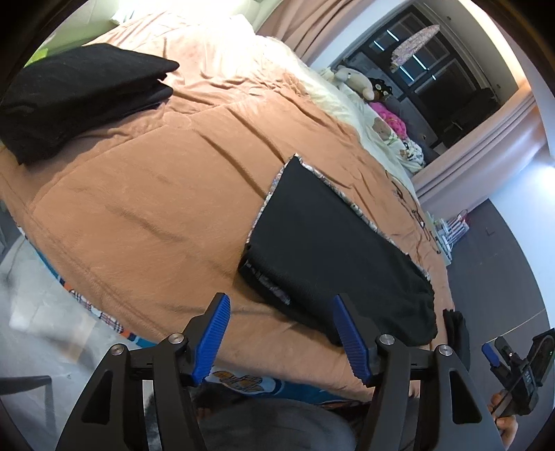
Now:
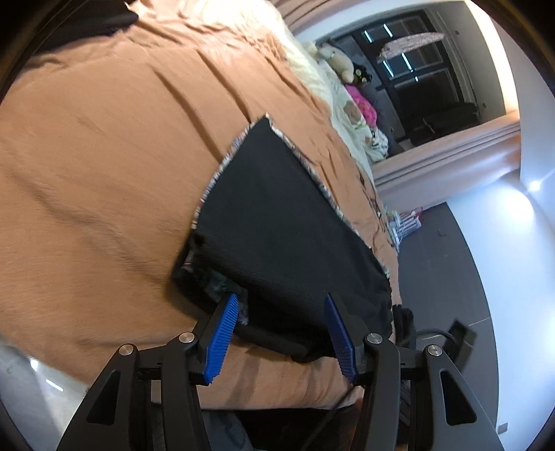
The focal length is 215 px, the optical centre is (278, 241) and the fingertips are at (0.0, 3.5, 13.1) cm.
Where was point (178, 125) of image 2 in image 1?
[228, 174]
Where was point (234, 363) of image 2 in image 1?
[280, 334]
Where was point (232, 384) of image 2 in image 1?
[277, 350]
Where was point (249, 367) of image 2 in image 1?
[292, 340]
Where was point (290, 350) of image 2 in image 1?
[326, 333]
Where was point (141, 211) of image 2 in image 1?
[214, 234]
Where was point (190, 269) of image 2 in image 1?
[250, 265]
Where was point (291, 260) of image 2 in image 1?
[326, 265]
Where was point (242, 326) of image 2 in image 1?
[285, 306]
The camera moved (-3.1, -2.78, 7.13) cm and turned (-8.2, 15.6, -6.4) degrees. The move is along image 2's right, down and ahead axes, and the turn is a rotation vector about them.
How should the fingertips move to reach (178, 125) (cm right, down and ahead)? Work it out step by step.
In image 1: (228, 174)
Lens distortion: too large to triangulate
Estimated depth ~ 17.5 cm
Right of the camera ~ -10.0 cm
Down from the camera ~ -11.6 cm
From the fingertips = (right, down, depth) - fingertips = (-10.0, -11.6, 17.5) - (0.0, 3.5, 13.1) = (-10.0, -15.1, 4.4) cm
Between the fingers? no
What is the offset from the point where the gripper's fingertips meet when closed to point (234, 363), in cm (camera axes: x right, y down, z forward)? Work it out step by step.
In image 1: (280, 334)
Lens distortion: too large to triangulate
Estimated depth ~ 13.9 cm
Right of the camera ~ -3.3 cm
Down from the camera ~ 9.1 cm
From the fingertips = (right, down, depth) - fingertips = (-3.3, 9.1, 13.9) - (0.0, 3.5, 13.1) = (-3.3, 5.6, 0.8) cm
Between the fingers? no
